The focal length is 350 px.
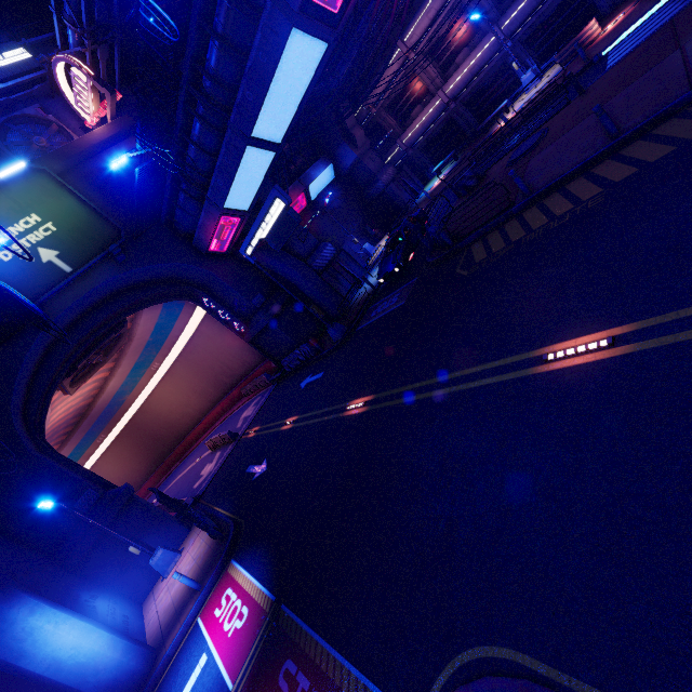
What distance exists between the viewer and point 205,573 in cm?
1257

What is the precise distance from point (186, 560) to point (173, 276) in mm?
16892

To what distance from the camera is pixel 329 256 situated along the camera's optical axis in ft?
83.5

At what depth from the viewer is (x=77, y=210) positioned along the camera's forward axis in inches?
749

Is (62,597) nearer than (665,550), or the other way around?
(665,550)

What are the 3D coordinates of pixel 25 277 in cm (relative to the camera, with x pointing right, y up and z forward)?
(-1577, 338, 1702)

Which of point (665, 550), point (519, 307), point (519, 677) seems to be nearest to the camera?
point (665, 550)

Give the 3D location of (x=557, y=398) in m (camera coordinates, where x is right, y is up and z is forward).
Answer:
(3.69, -0.91, 6.04)

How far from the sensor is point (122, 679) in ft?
34.4

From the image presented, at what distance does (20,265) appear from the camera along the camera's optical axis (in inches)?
671

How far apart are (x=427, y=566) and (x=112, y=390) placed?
133 feet

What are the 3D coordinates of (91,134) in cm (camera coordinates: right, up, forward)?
(-1533, 1272, 2083)

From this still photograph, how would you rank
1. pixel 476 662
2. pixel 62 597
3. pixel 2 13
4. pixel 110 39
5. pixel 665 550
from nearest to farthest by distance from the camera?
pixel 665 550
pixel 476 662
pixel 62 597
pixel 110 39
pixel 2 13

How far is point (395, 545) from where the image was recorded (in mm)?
6711

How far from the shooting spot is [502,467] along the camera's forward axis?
598 centimetres

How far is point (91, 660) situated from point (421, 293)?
16.5 metres

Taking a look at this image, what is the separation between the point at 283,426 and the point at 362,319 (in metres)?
7.25

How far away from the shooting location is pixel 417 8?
974 inches

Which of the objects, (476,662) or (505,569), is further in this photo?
(505,569)

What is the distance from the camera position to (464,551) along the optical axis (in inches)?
217

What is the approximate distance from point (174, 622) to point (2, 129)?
2852 cm

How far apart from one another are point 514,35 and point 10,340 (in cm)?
3495

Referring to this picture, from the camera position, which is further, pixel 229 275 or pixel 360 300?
pixel 229 275
